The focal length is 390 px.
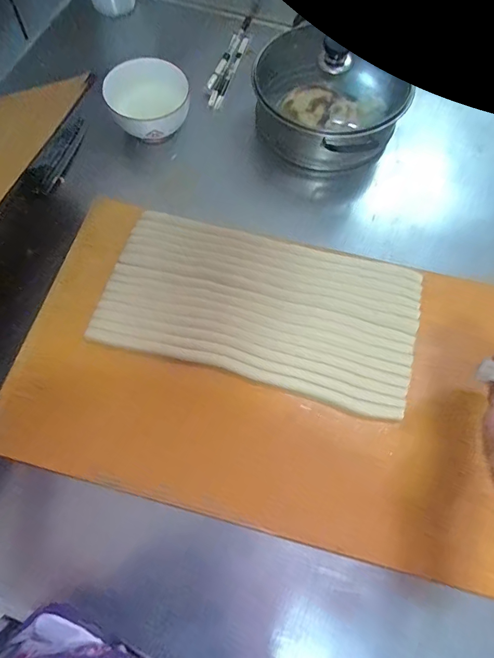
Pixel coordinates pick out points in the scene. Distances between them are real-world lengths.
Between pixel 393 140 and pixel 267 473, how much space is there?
60.6 centimetres

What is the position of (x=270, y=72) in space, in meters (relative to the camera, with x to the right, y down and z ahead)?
(0.043, -0.467, 0.717)

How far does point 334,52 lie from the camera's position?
616 millimetres

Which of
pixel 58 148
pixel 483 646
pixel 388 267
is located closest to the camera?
pixel 483 646

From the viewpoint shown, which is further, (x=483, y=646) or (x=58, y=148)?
(x=58, y=148)

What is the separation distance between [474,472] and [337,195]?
509mm

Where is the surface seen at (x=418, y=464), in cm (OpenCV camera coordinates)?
(21.1, 16.7, 48.5)

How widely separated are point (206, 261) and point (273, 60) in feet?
1.33

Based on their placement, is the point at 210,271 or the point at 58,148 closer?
the point at 210,271

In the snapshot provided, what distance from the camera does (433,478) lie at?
0.47 m

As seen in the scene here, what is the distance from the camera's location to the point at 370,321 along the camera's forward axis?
1.827ft

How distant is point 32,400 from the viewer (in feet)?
1.71

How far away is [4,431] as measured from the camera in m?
0.50

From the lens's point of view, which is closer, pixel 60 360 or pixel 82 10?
pixel 60 360

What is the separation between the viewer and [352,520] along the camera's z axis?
1.562 ft

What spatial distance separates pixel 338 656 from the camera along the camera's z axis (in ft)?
1.46

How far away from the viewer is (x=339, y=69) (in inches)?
24.90

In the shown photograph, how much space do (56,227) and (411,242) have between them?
58.6 centimetres

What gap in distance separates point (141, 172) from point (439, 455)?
664mm

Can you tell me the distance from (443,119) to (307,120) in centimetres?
25.9

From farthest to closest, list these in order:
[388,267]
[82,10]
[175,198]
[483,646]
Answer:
1. [82,10]
2. [175,198]
3. [388,267]
4. [483,646]

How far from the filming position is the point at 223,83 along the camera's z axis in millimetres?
764

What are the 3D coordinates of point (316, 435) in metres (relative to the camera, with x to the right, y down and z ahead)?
(0.092, 0.141, 0.519)
